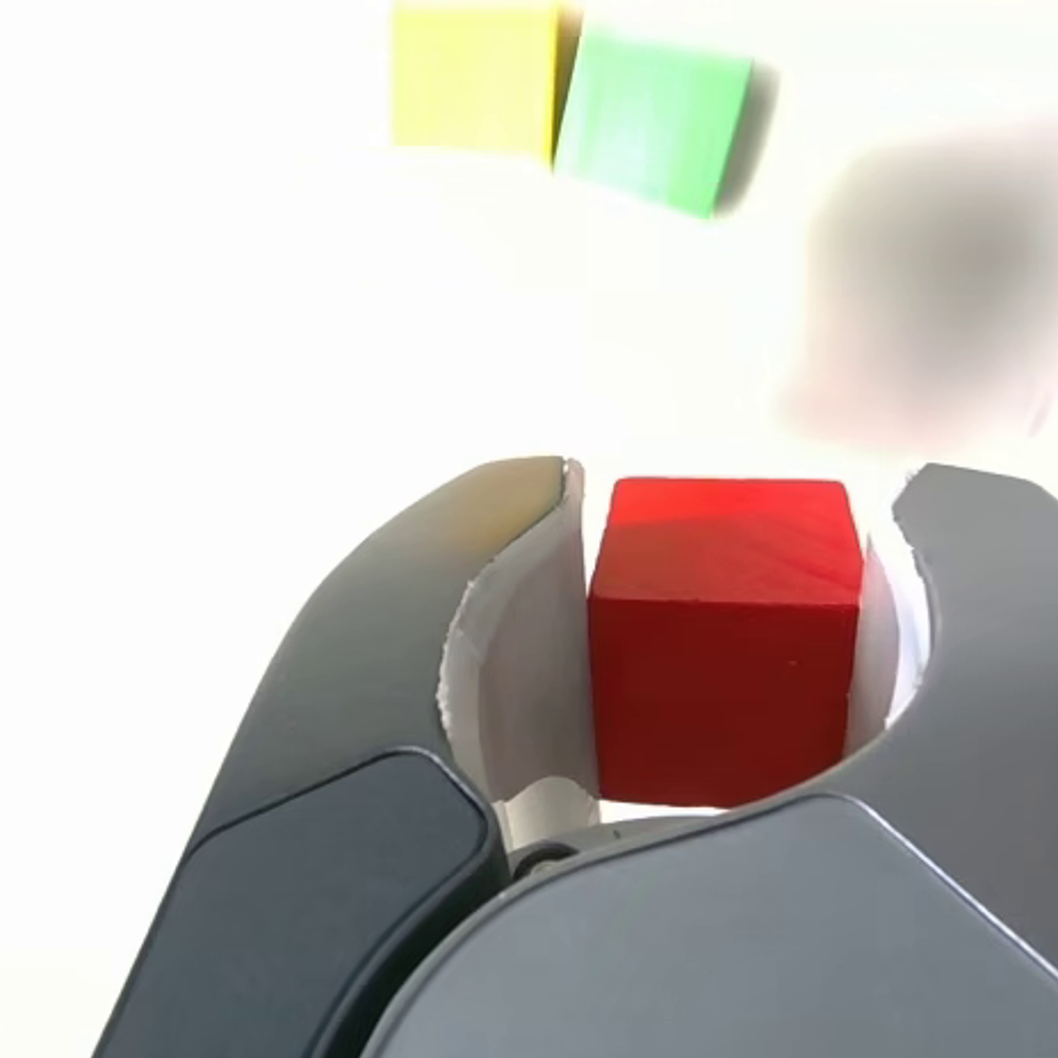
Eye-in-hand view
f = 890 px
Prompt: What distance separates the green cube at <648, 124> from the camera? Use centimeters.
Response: 22.0

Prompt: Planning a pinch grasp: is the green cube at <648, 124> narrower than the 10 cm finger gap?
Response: yes

